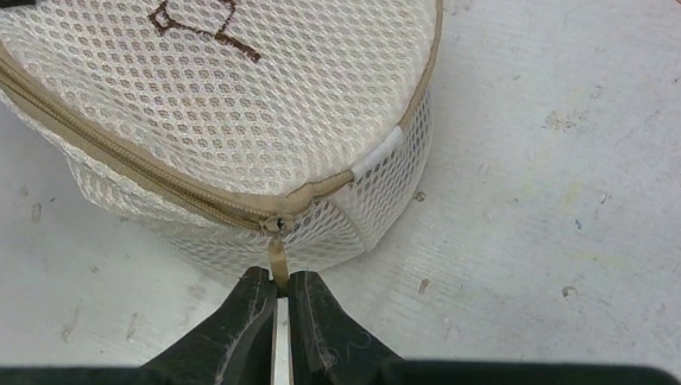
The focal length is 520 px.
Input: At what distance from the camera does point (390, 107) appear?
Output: 16.4 cm
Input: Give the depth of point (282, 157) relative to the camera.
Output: 15.1 cm
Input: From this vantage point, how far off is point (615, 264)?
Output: 23.8 cm
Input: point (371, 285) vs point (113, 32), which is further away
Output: point (371, 285)
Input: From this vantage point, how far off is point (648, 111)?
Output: 25.7 cm
